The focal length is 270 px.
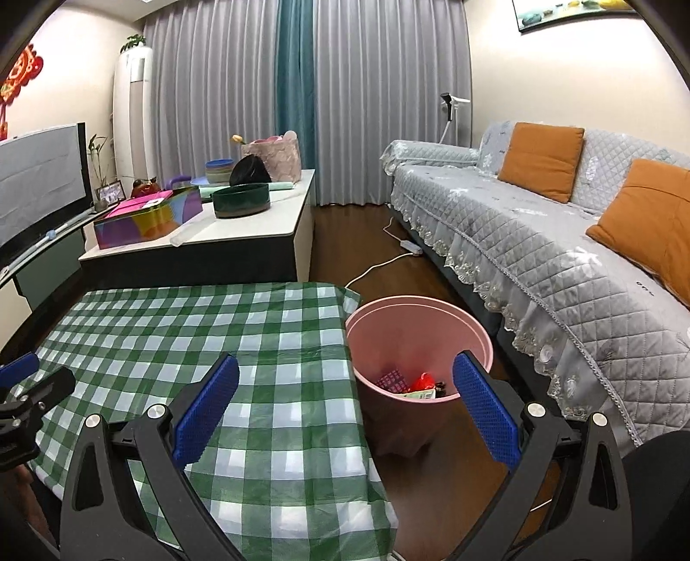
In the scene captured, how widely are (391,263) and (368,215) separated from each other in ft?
2.82

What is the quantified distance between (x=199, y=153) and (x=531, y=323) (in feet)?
8.35

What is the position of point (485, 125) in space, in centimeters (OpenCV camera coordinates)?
(117.6, -131.8, 169.9)

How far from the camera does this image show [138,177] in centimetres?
149.9

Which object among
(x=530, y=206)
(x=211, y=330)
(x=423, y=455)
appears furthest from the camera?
(x=530, y=206)

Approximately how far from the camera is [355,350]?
0.49m

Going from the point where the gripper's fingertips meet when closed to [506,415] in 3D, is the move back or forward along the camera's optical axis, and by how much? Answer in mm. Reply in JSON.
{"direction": "back", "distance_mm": 64}

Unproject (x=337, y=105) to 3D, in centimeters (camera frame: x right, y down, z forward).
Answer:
(-6.0, -148.1, 185.7)

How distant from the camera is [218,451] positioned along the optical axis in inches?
8.16

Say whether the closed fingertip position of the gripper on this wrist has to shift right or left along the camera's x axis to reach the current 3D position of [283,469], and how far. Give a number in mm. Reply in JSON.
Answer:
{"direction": "left", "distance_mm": 59}

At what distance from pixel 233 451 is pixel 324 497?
102mm

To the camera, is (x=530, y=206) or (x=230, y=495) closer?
(x=230, y=495)

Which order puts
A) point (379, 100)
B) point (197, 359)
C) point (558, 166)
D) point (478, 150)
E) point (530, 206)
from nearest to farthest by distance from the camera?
point (197, 359) → point (530, 206) → point (558, 166) → point (478, 150) → point (379, 100)

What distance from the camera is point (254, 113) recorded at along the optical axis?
1798 millimetres

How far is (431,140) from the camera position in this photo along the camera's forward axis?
2.04 m

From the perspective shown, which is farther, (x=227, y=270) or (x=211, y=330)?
(x=227, y=270)

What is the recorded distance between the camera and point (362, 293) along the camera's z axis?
41.17 inches

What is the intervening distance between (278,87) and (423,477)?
8.117 ft

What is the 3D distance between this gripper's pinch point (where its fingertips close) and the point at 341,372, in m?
0.19

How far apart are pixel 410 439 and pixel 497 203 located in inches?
27.02

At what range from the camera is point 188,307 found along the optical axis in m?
0.43

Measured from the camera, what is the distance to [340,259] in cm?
132.8

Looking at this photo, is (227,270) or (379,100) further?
(379,100)

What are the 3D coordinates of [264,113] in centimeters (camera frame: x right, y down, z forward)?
(-66.7, -141.3, 180.8)

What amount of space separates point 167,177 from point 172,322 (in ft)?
7.54

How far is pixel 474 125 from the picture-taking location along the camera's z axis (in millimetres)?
1863

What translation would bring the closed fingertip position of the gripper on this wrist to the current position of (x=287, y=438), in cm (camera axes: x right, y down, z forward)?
(-5.8, 11.9, 10.0)
